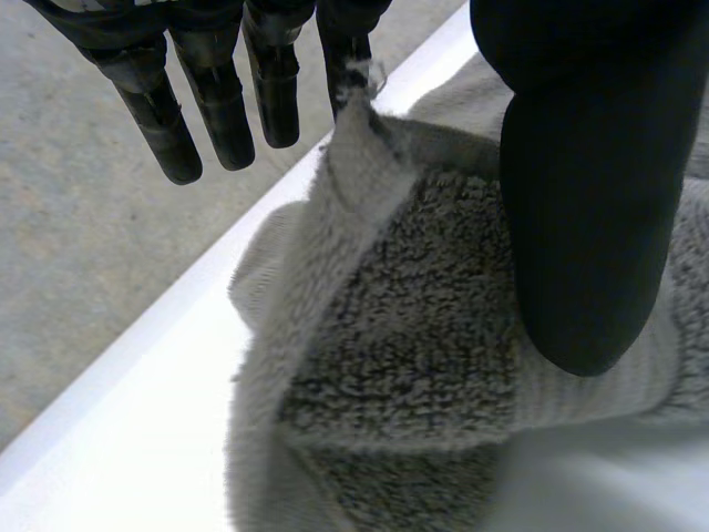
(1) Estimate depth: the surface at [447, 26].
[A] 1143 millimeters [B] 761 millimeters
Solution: B
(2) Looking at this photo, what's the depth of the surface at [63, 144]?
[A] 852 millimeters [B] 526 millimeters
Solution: B
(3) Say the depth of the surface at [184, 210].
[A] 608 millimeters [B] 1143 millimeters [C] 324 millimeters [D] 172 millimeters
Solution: A
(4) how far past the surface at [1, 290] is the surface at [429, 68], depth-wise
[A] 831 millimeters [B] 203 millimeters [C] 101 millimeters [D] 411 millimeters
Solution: C
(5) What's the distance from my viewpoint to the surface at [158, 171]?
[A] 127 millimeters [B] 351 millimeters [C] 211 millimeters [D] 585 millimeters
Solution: D
